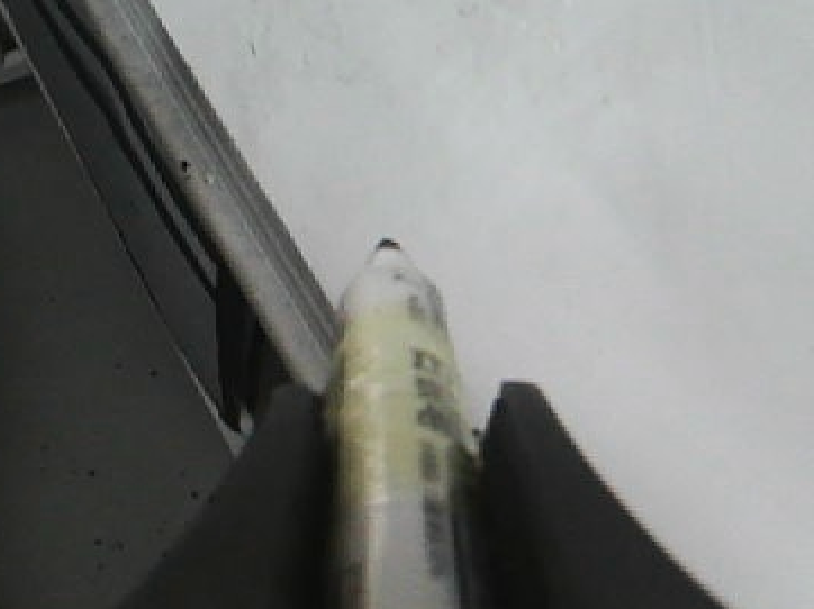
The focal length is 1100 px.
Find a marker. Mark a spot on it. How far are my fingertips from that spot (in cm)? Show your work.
Where the fingertips would meet: pixel (415, 472), depth: about 11.7 cm
Marker: pixel (396, 423), depth: about 10.8 cm
Ahead = object depth - fingertip depth = 10.8 - 11.7 = -0.9 cm
Right of the fingertips: about -0.2 cm
Down from the fingertips: about -0.7 cm
Total distance = sqrt(ahead^2 + right^2 + down^2) = sqrt((-0.9)^2 + (-0.2)^2 + (-0.7)^2) = 1.2 cm
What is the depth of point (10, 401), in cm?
116.6
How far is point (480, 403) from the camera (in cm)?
26.6
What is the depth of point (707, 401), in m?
0.238
